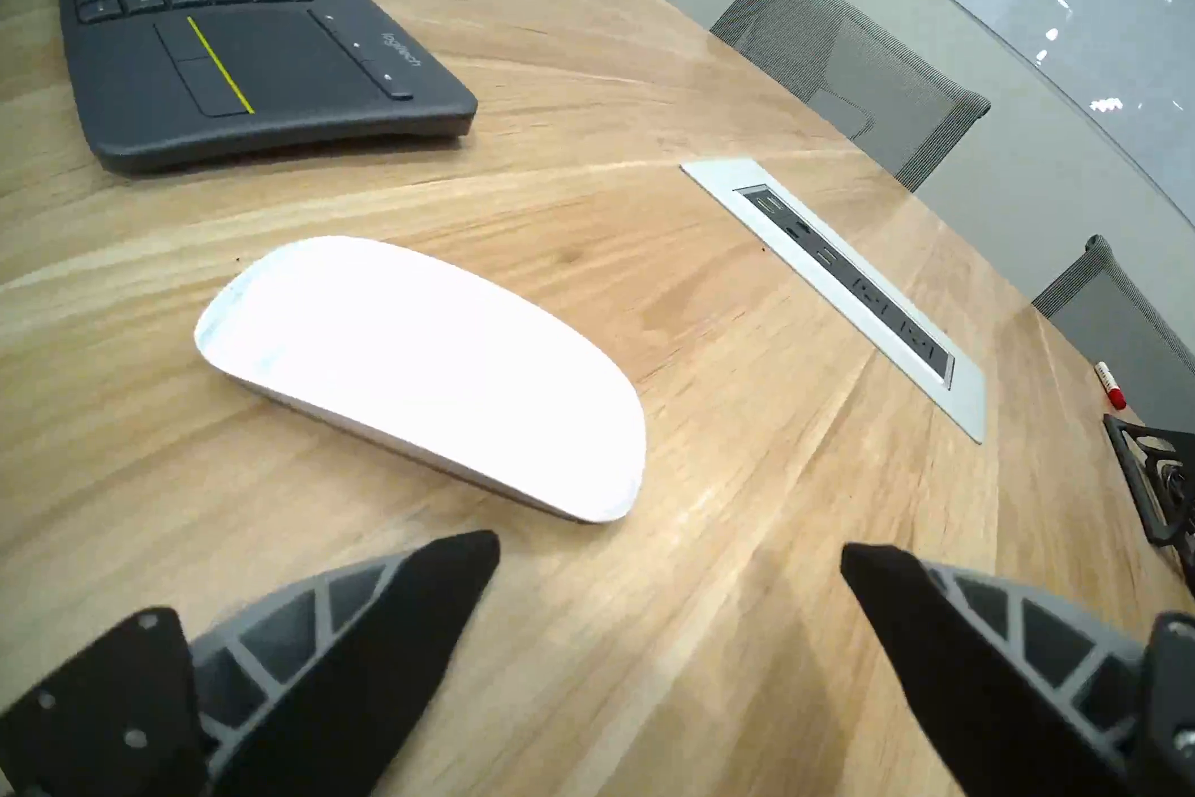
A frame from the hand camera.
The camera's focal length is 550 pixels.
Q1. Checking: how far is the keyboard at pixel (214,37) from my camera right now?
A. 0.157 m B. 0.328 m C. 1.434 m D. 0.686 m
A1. A. 0.157 m

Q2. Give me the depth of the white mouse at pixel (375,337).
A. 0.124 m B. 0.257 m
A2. A. 0.124 m

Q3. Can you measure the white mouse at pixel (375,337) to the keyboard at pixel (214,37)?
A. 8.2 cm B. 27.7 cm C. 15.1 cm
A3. C. 15.1 cm

